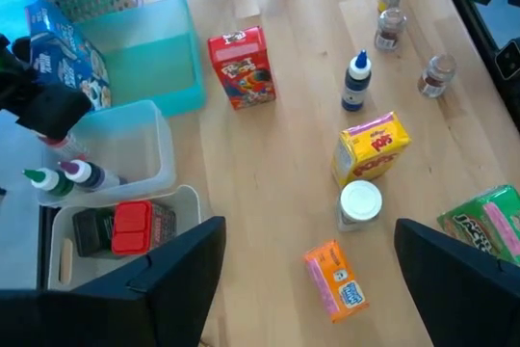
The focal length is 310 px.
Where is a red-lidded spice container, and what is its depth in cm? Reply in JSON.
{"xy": [145, 221], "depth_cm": 38.4}
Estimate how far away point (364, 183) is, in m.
0.346
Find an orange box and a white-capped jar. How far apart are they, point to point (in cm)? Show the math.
Orange box: pixel (329, 269), depth ≈ 30.6 cm
White-capped jar: pixel (359, 201), depth ≈ 34.1 cm
Difference across the image ≈ 7.4 cm
Depth difference = 34.1 - 30.6 = 3.5 cm
Straight-line distance = sqrt(difference across the image^2 + depth difference^2) = sqrt(7.4^2 + 3.5^2) = 8.2 cm
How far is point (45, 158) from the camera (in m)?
0.465
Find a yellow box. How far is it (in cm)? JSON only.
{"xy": [372, 143], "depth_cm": 34.0}
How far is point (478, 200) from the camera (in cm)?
32.2
